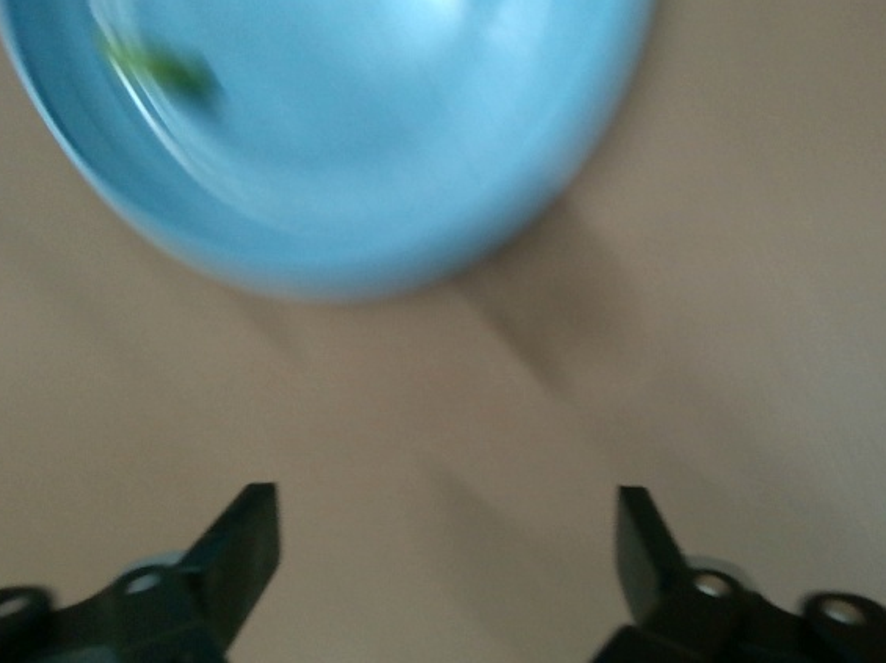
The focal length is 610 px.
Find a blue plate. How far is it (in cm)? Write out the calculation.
Pixel: (422, 68)
Edge pixels: (38, 104), (615, 104)
Size in pixels = 615 - 38 = 577 px
Actual size ≈ 18.5 cm
Distance = focal length * actual size / size in pixels = 610 * 18.5 / 577 = 19.6 cm
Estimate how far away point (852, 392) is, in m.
0.189
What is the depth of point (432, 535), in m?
0.231
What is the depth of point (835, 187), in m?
0.177
